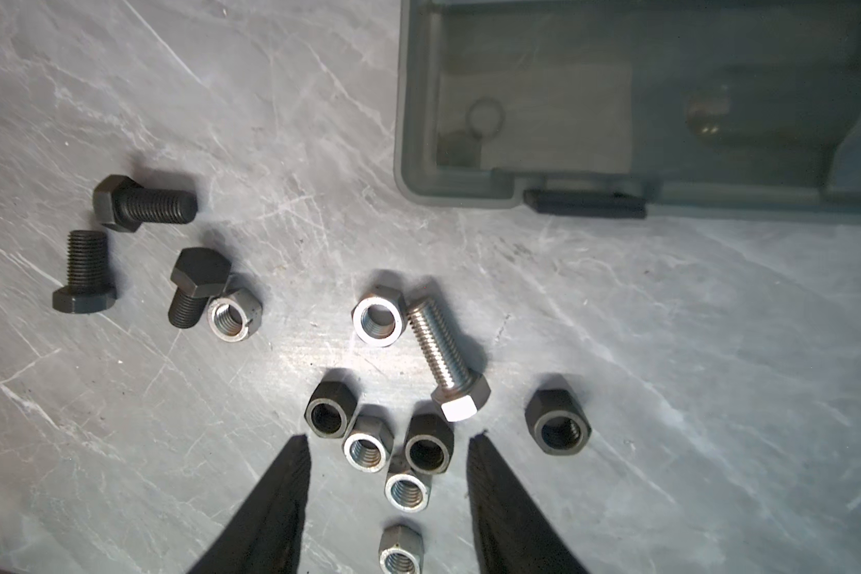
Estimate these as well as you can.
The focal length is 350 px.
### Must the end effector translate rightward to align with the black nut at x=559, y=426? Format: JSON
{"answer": true}

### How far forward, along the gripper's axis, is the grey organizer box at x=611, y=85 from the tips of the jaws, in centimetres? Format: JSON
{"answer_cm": 8.2}

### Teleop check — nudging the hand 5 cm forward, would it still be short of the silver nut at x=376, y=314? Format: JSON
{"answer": true}

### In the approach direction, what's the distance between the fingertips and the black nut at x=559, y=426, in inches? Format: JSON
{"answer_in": 2.0}

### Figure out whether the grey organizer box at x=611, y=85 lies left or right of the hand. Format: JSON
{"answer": "right"}

